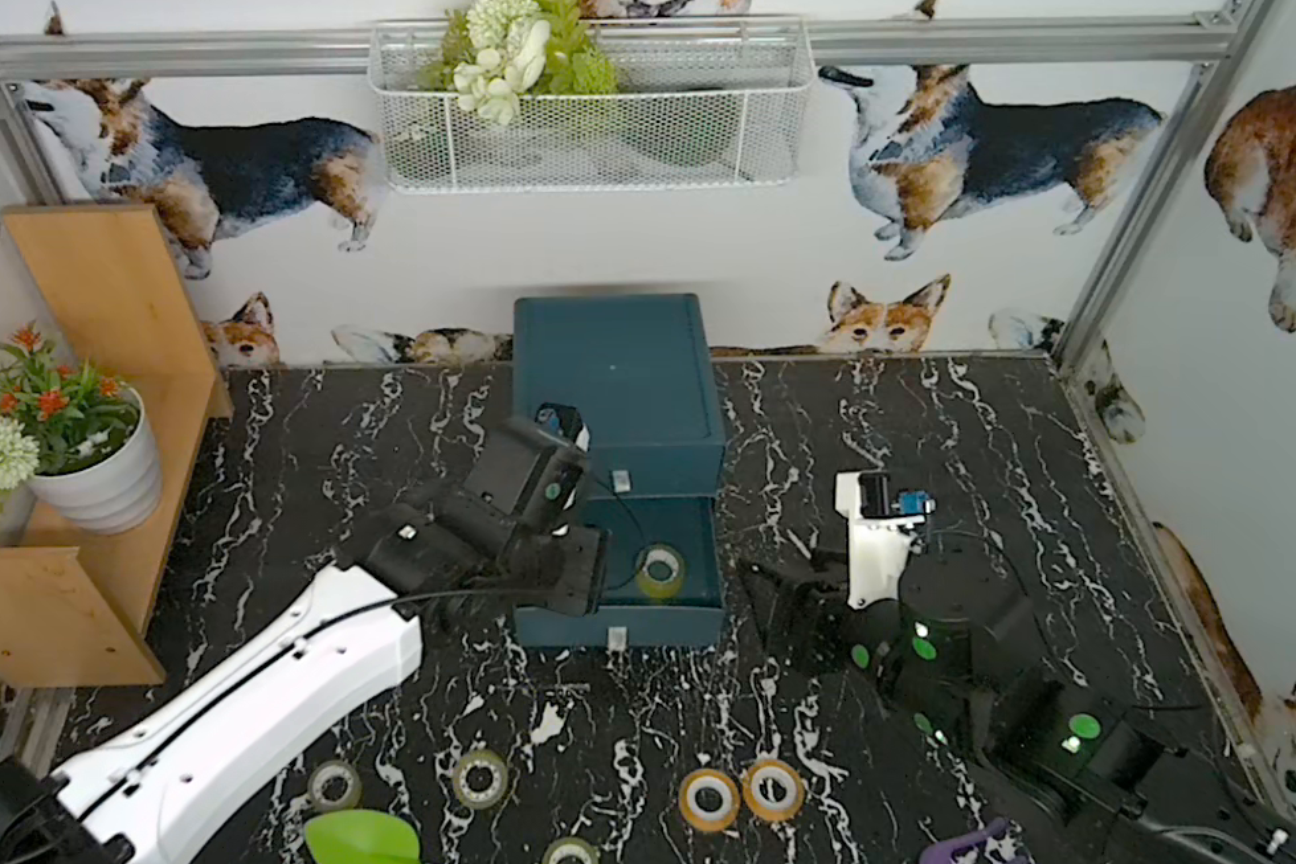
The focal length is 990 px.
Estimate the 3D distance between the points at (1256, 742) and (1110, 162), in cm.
61.5
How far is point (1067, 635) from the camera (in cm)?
99.7
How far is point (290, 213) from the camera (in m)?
1.102
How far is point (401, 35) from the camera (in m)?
0.936
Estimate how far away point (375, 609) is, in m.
0.523
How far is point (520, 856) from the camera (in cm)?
86.0
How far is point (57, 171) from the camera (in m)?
1.049
